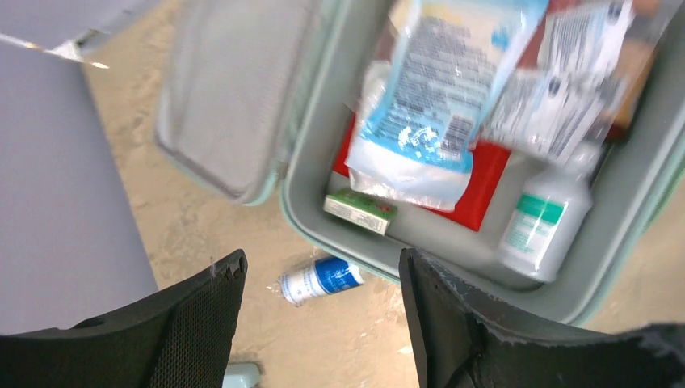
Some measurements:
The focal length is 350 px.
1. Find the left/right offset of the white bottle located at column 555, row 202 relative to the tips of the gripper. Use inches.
right: 6 inches
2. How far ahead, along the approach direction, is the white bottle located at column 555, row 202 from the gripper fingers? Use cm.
7 centimeters
